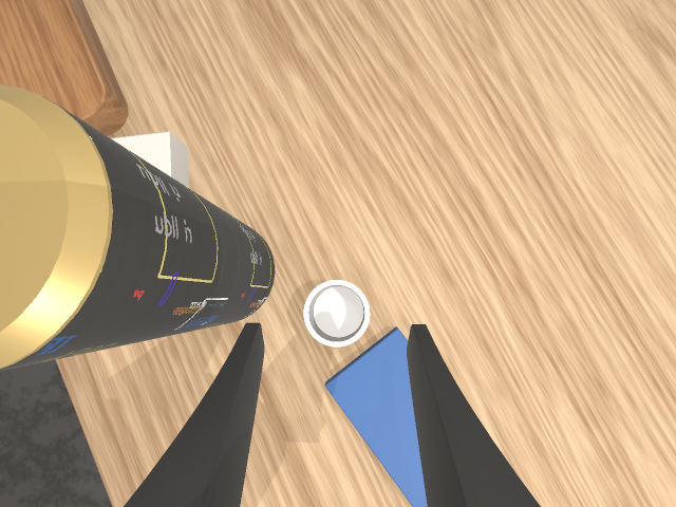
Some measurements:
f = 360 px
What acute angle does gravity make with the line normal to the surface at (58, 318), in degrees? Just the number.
46
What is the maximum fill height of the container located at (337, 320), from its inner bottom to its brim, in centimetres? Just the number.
1.6
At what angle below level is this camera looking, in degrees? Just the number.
83
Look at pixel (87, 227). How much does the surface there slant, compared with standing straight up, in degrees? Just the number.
45
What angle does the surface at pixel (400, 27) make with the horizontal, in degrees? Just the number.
0
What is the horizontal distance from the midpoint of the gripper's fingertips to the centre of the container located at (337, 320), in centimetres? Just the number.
0.7
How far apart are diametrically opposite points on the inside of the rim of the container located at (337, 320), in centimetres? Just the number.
2.6
